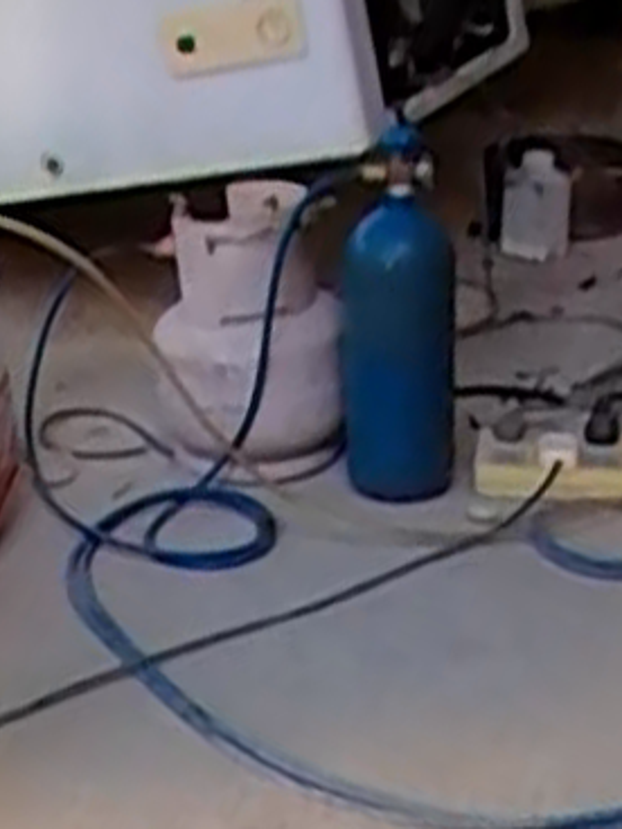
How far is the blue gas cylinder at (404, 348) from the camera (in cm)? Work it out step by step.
Opposite edges: (397, 196), (397, 502)
True size ~ 28.7 cm
Size in pixels = 502 - 196 = 306 px
Focal length ~ 1580 px
Distance = focal length * true size / size in pixels = 1580 * 28.7 / 306 = 148.2 cm
